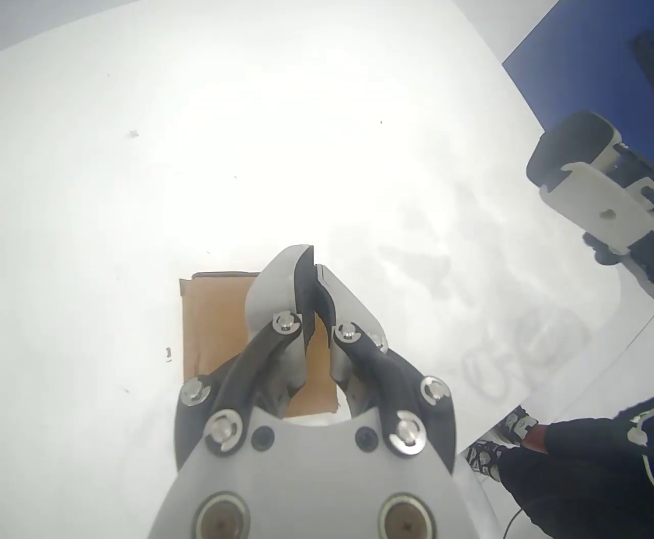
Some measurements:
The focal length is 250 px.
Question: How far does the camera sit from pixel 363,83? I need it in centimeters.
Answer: 27.6 centimeters

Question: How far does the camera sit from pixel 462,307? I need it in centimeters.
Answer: 24.8 centimeters

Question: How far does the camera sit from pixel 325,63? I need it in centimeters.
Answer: 27.3 centimeters

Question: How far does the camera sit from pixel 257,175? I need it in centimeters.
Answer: 23.9 centimeters

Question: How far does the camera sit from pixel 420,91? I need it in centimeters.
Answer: 28.7 centimeters

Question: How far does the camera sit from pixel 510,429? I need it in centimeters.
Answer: 80.1 centimeters

